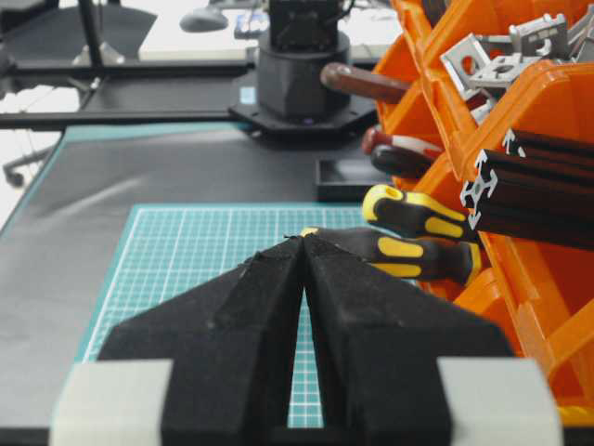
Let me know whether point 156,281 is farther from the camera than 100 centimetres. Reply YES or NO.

NO.

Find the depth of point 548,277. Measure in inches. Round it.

Estimated at 7 inches.

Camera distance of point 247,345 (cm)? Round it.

Close to 8 centimetres.

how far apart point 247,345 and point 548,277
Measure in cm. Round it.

About 13 centimetres apart.

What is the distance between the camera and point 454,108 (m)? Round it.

That's 0.27 metres.

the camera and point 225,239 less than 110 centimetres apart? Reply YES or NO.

YES.

